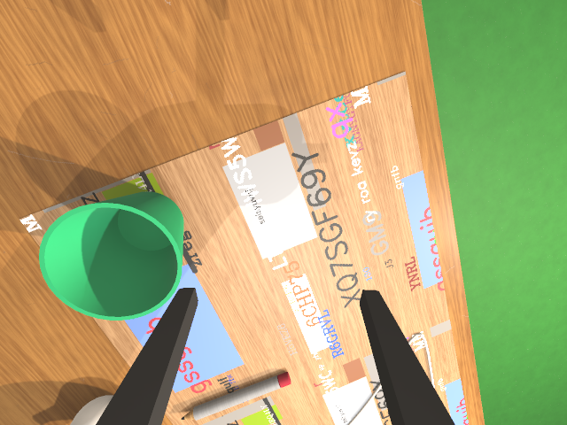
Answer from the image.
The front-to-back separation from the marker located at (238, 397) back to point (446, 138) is 879 mm.
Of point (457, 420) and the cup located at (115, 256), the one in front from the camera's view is the cup located at (115, 256).
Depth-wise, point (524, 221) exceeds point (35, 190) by 1170 mm.
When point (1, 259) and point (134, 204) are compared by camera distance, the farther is point (1, 259).
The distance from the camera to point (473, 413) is 427 mm.
